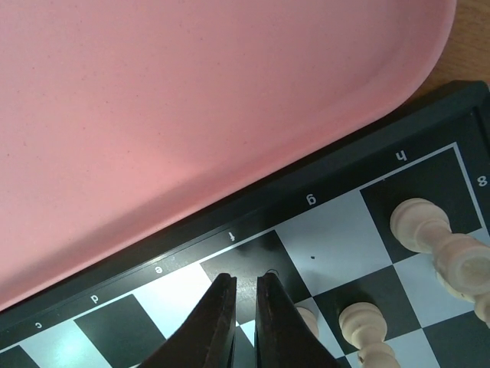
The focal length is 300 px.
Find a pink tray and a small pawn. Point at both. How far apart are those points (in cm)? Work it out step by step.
Pink tray: at (145, 109), depth ~ 11.0 cm
Small pawn: at (361, 321), depth ~ 10.6 cm
Gap across the image ~ 10.9 cm
Depth gap = 11.0 - 10.6 = 0.4 cm
Straight-line distance = sqrt(gap across the image**2 + depth gap**2) = sqrt(10.9**2 + 0.4**2) = 10.9 cm
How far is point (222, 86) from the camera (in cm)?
10.6
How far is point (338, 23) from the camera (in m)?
0.10
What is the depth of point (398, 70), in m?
0.10
